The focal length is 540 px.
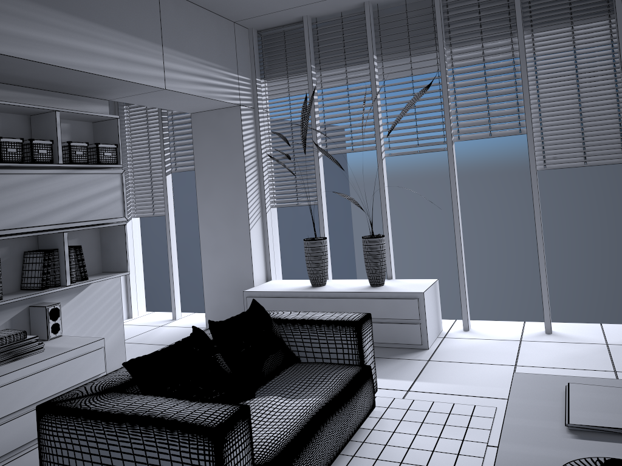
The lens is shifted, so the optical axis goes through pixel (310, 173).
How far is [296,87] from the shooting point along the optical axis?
6350 mm

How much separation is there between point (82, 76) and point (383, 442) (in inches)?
116

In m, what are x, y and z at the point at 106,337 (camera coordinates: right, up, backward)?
(-1.64, -1.31, -4.29)

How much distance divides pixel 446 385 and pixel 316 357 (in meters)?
0.93

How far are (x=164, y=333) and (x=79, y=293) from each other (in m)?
1.53

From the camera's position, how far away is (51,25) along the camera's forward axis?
334 cm

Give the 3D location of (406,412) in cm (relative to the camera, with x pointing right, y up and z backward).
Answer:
(55, -138, -308)

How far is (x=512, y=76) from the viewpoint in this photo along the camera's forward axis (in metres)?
4.61

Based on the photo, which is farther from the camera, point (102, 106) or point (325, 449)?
point (102, 106)

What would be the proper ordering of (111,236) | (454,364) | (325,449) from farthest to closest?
(111,236), (454,364), (325,449)

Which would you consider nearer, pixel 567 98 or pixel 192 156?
pixel 567 98

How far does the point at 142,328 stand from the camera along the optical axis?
5.71 metres

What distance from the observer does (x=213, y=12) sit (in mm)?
5000

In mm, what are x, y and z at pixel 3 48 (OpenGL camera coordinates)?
(-1739, 709, -3026)

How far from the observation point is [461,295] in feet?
15.3

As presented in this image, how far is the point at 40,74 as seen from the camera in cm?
352

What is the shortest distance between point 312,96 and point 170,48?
1.27 m

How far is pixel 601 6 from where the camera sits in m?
4.51

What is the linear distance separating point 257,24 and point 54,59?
2496mm

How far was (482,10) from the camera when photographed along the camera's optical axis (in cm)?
491

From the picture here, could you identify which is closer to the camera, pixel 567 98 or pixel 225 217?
pixel 567 98

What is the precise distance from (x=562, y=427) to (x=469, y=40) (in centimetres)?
358

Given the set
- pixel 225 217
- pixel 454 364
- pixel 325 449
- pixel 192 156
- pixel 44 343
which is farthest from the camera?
pixel 192 156
